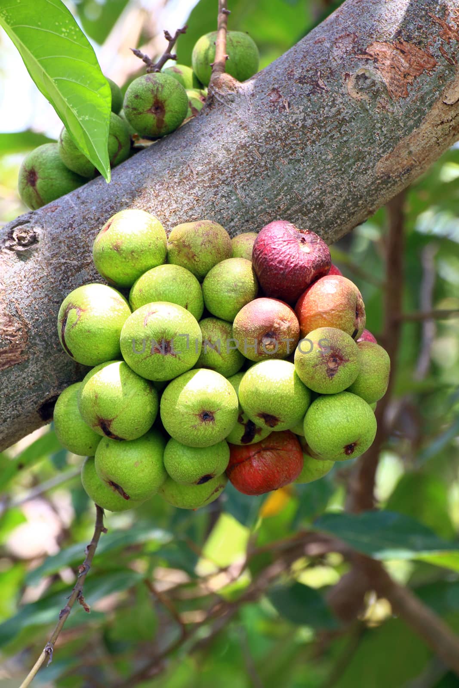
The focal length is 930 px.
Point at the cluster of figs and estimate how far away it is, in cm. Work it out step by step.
Location: (213, 363)
Edge pixels: (62, 393), (381, 349)
Size in the image = sqrt((381 - 62)**2 + (393 - 349)**2) = 322 px
Physical size ~ 14.4 cm
Depth = focal length * physical size / size in the image = 930 * 14.4 / 322 = 41.6 cm
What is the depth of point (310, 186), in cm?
46.4
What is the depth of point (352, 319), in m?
0.42
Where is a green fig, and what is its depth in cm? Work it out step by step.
Location: (93, 324)
Edge pixels: (84, 364), (100, 284)
Size in the image = sqrt((100 - 84)**2 + (364 - 284)**2) = 82 px
Physical size ~ 3.7 cm
Depth = focal length * physical size / size in the image = 930 * 3.7 / 82 = 42.0 cm
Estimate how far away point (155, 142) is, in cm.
48.7
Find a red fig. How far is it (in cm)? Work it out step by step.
Location: (288, 259)
Edge pixels: (285, 220), (290, 302)
Size in the image = sqrt((290 - 285)**2 + (302 - 220)**2) = 82 px
Physical size ~ 3.7 cm
Depth = focal length * physical size / size in the image = 930 * 3.7 / 82 = 42.0 cm
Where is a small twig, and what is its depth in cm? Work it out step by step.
Location: (165, 53)
Edge pixels: (146, 65), (187, 27)
Size in the image = sqrt((187 - 146)**2 + (65 - 27)**2) = 56 px
Physical size ~ 2.9 cm
Depth = focal length * physical size / size in the image = 930 * 2.9 / 56 = 48.2 cm
